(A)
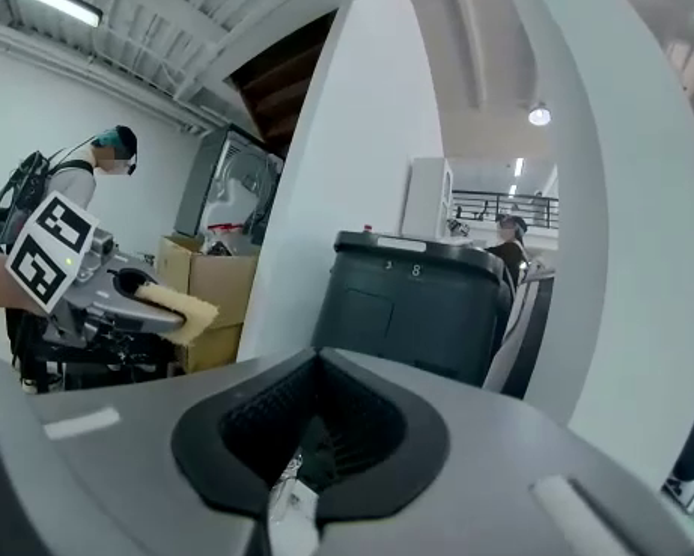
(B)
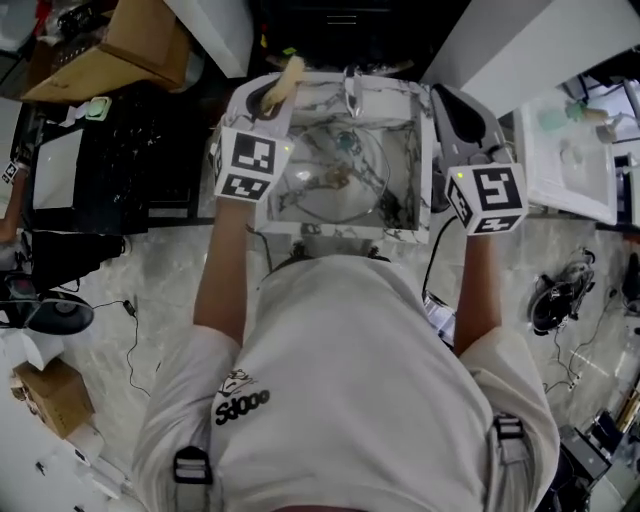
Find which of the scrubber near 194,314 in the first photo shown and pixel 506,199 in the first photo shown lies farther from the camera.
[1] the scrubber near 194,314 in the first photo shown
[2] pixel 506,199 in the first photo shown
2
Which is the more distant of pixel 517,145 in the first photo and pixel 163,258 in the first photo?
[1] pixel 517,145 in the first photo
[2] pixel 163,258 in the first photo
1
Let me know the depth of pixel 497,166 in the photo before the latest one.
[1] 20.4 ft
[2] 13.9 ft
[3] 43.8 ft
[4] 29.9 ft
2
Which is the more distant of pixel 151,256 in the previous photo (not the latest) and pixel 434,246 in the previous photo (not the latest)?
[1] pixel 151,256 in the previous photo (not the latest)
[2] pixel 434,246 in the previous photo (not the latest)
1
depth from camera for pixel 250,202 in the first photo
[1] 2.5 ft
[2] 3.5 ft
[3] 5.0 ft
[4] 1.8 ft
3
